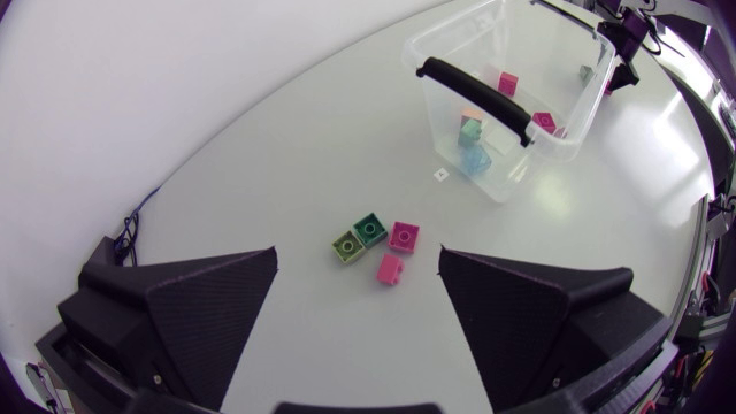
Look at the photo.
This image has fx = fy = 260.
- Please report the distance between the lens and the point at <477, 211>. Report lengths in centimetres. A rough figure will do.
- 32 centimetres
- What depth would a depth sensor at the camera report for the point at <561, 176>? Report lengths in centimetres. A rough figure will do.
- 31 centimetres
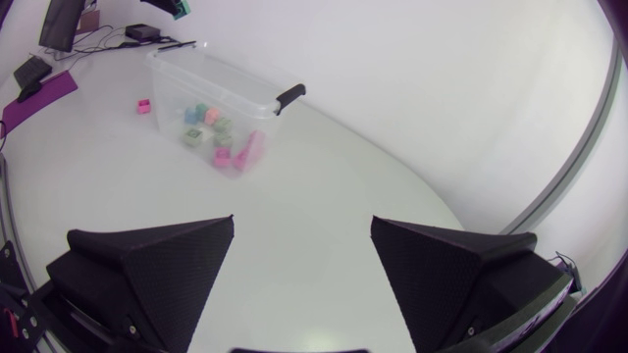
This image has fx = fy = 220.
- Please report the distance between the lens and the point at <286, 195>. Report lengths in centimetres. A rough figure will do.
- 43 centimetres
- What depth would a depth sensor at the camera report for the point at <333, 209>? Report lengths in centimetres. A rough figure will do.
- 45 centimetres
